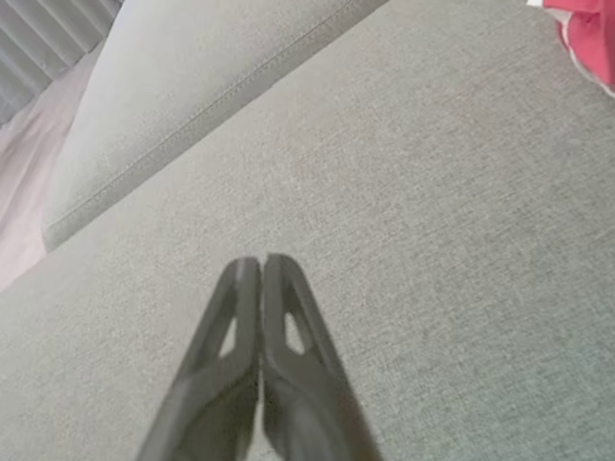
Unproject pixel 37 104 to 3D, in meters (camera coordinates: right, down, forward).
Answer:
(-1.614, -0.752, 3.575)

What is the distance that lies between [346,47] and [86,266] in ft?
0.783

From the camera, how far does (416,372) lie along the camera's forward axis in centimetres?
21.0

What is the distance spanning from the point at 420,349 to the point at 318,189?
0.380 ft

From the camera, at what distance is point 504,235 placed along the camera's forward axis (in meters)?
0.224

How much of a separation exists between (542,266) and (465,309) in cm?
2.8

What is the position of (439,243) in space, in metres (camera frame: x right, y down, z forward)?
(0.049, 0.005, 0.240)

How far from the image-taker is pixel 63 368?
0.347 metres

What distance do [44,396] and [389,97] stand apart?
251 mm

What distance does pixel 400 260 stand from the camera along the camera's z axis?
244mm

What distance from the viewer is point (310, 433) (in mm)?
70

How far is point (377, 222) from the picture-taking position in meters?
0.266

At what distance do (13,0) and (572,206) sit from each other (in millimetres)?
4016

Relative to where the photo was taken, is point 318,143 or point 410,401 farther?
point 318,143

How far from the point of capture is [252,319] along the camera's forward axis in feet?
0.282

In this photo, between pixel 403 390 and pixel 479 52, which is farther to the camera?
pixel 479 52

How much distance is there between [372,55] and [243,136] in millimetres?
101

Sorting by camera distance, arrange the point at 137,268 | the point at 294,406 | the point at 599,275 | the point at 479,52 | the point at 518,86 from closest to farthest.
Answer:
the point at 294,406, the point at 599,275, the point at 518,86, the point at 479,52, the point at 137,268

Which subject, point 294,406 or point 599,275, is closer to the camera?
point 294,406

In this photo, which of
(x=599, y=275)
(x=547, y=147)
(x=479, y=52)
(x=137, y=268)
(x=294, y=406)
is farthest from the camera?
(x=137, y=268)

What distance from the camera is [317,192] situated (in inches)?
12.10

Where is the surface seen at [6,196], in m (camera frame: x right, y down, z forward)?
(-1.254, -0.142, 2.490)

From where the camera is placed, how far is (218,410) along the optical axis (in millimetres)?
73
